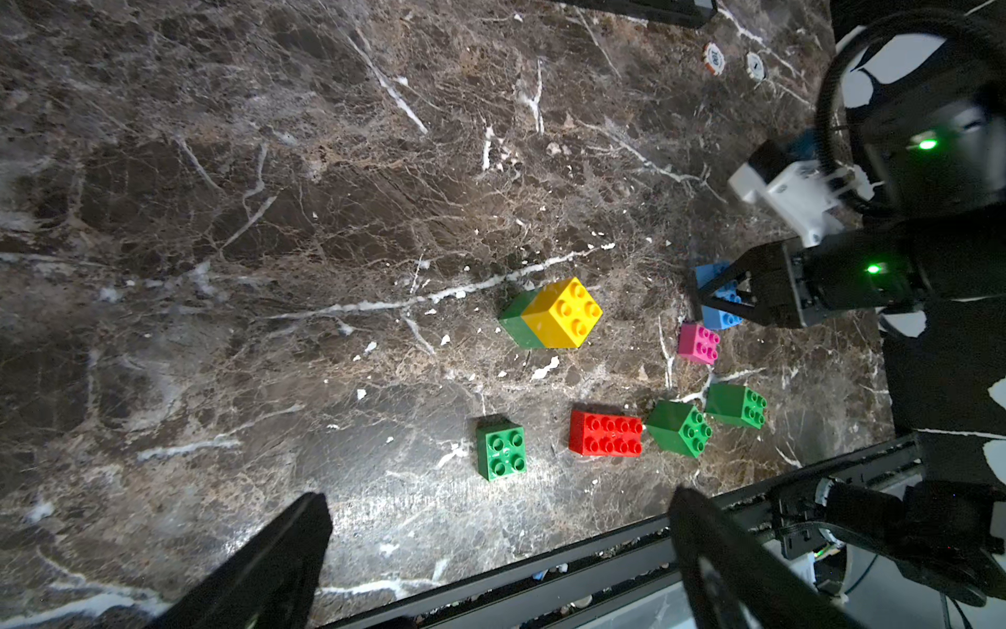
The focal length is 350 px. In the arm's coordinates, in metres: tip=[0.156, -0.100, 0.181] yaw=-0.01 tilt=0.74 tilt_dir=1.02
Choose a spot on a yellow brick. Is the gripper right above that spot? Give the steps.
Yellow brick: at (560, 315)
Going straight down, the gripper lands at: (390, 416)
Offset right in the picture ≈ 0.088 m
Offset up in the picture ≈ 0.062 m
Picture right, in the arm's axes = (cos(yaw), sin(yaw)) = (cos(-0.01), sin(-0.01)) = (1.000, -0.010)
Picture up, in the arm's axes = (-sin(yaw), cos(yaw)) = (0.010, 1.000)
Move = offset right * picture right + offset up * picture up = 0.088 * (1.000, -0.010) + 0.062 * (0.010, 1.000) = (0.089, 0.061) m
Goal = tip + move = (0.156, -0.100) + (0.089, 0.061) = (0.245, -0.039) m
Distance to move = sqrt(0.089^2 + 0.061^2) = 0.108 m
Lined up (within 0.02 m)? 0.108 >= 0.02, so no
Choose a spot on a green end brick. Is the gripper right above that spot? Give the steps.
Green end brick: at (679, 429)
Going straight down, the gripper lands at: (390, 416)
Offset right in the picture ≈ 0.241 m
Offset up in the picture ≈ -0.021 m
Picture right, in the arm's axes = (cos(yaw), sin(yaw)) = (cos(-0.01), sin(-0.01)) = (1.000, -0.010)
Picture up, in the arm's axes = (-sin(yaw), cos(yaw)) = (0.010, 1.000)
Move = offset right * picture right + offset up * picture up = 0.241 * (1.000, -0.010) + (-0.021) * (0.010, 1.000) = (0.241, -0.023) m
Goal = tip + move = (0.156, -0.100) + (0.241, -0.023) = (0.397, -0.123) m
Distance to move = sqrt(0.241^2 + (-0.023)^2) = 0.242 m
Lined up (within 0.02 m)? 0.242 >= 0.02, so no
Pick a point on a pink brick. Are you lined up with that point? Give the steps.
Pink brick: at (697, 342)
Going straight down, the gripper lands at: (390, 416)
Offset right in the picture ≈ 0.298 m
Offset up in the picture ≈ 0.053 m
Picture right, in the arm's axes = (cos(yaw), sin(yaw)) = (cos(-0.01), sin(-0.01)) = (1.000, -0.010)
Picture up, in the arm's axes = (-sin(yaw), cos(yaw)) = (0.010, 1.000)
Move = offset right * picture right + offset up * picture up = 0.298 * (1.000, -0.010) + 0.053 * (0.010, 1.000) = (0.299, 0.050) m
Goal = tip + move = (0.156, -0.100) + (0.299, 0.050) = (0.455, -0.050) m
Distance to move = sqrt(0.299^2 + 0.050^2) = 0.303 m
Lined up (within 0.02 m)? 0.303 >= 0.02, so no
